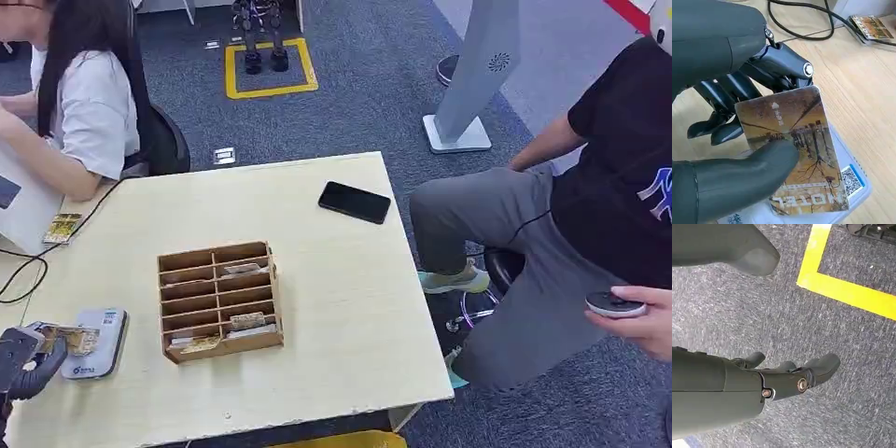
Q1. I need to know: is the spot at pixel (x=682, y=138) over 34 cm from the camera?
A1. no

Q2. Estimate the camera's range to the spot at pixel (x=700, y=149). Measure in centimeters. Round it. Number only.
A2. 20

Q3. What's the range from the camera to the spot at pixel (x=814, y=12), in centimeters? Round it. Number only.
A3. 35

